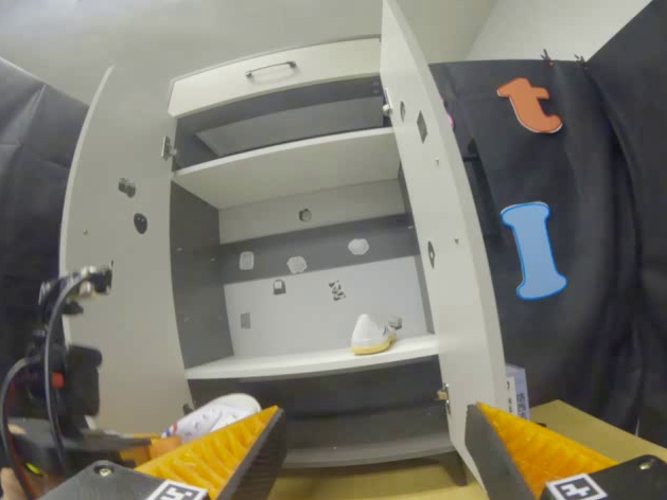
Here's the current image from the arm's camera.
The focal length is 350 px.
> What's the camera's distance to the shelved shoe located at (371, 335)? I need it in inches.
22.3 inches
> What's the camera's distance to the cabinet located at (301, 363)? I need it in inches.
22.1 inches
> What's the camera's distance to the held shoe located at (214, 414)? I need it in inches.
14.2 inches
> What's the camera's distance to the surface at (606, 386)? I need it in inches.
30.9 inches
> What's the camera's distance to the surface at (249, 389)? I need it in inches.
31.8 inches
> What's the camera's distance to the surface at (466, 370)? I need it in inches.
14.3 inches
